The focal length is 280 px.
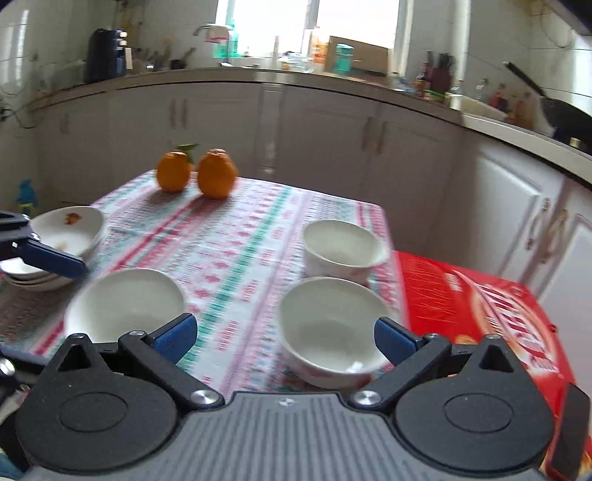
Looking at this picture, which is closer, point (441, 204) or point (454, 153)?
point (454, 153)

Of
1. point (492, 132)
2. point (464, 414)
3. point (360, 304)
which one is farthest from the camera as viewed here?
point (492, 132)

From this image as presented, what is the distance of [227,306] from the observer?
28.6cm

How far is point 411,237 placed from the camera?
1.180 metres

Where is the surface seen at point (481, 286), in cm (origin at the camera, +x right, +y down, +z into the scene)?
(33.2, 5.5, 38.4)

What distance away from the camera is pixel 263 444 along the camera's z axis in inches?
1.59

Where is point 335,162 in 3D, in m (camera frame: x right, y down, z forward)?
(0.195, -0.374, 1.064)

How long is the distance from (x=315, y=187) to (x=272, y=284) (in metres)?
0.882

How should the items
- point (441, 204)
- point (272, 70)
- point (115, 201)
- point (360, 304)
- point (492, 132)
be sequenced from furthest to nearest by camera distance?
point (441, 204)
point (272, 70)
point (492, 132)
point (115, 201)
point (360, 304)

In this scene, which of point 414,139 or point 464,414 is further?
point 414,139

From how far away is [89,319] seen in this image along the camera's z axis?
200 millimetres

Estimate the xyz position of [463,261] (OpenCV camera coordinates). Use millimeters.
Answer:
(625, 23, 833)

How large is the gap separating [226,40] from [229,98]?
51.5 cm

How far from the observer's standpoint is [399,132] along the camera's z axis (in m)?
0.946

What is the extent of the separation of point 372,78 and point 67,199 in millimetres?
1959

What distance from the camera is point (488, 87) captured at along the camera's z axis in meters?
0.863

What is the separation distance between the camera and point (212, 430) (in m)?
0.043

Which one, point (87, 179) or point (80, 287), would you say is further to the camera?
point (87, 179)

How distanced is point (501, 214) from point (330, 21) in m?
1.376

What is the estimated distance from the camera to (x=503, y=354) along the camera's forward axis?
6.6 centimetres

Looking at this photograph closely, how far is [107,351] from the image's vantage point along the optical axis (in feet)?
0.253

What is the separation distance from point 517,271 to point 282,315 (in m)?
0.664

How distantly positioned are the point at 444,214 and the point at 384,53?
91.7 cm
